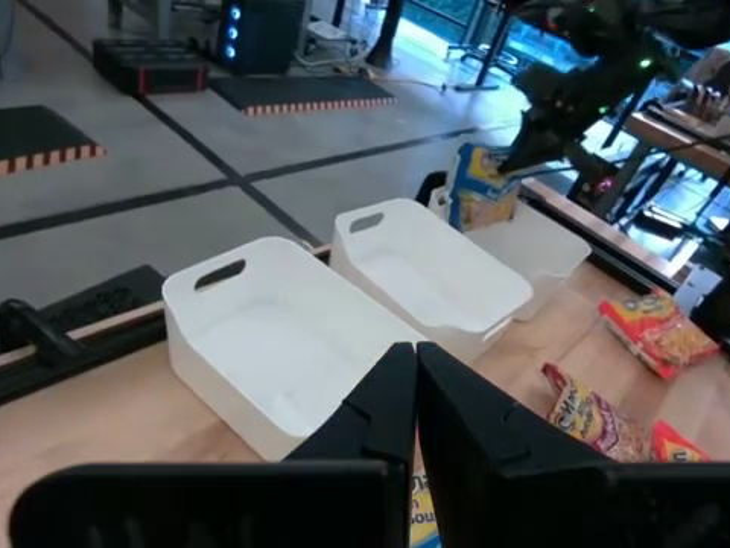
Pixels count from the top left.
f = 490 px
Along the camera's viewing axis, point (x=291, y=168) is 8.0 feet out.
Point (x=291, y=168) and point (x=499, y=218) sit about 6.2 feet from each other.
As the crow flies, point (x=158, y=160) to point (x=154, y=180) is 0.6 feet.
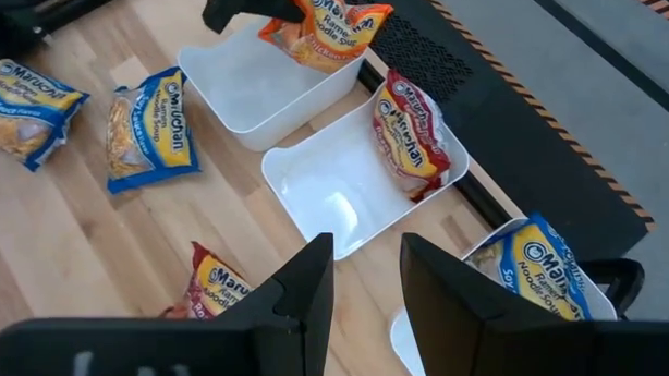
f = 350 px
Along the camera's viewing axis, point (x=185, y=244) is 1.4 feet out.
Point (x=660, y=203) and point (x=142, y=141) sit about 5.4 feet from each other.
As the crow flies, point (x=619, y=148) to point (x=113, y=179) is 5.3 feet.
